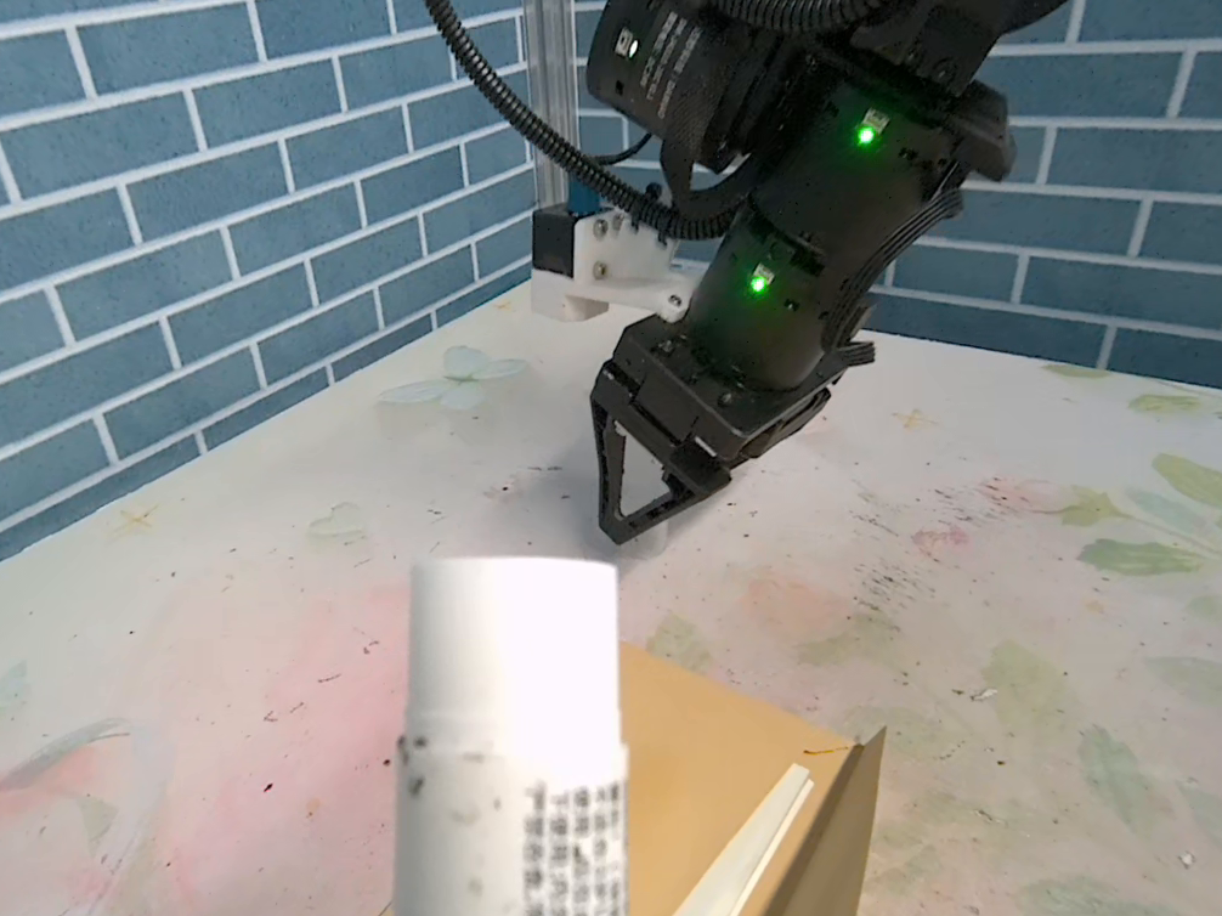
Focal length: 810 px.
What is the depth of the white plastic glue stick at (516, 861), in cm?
7.8
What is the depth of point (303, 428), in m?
0.594
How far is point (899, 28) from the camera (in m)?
0.241
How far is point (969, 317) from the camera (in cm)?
64.5
